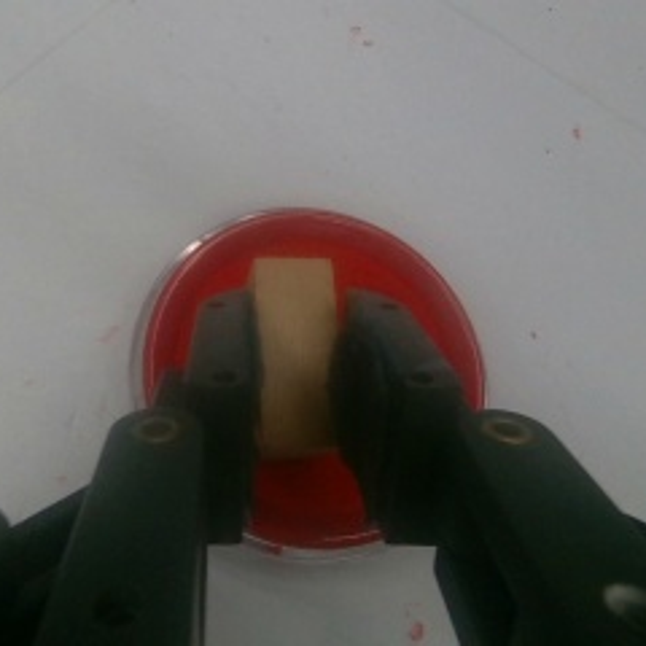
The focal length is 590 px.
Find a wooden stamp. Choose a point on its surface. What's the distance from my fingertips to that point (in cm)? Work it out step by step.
Where the fingertips would meet: pixel (295, 367), depth ≈ 11.2 cm
Wooden stamp: pixel (294, 345), depth ≈ 10.0 cm
Forward = object depth − fingertip depth = 10.0 − 11.2 = -1.2 cm
Right of the fingertips ≈ -0.1 cm
Down from the fingertips ≈ -0.5 cm
Distance = √(forward² + right² + down²) = √((-1.2)² + (-0.1)² + (-0.5)²) = 1.3 cm
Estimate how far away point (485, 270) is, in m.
0.159
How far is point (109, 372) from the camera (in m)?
0.136
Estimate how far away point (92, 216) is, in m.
0.148
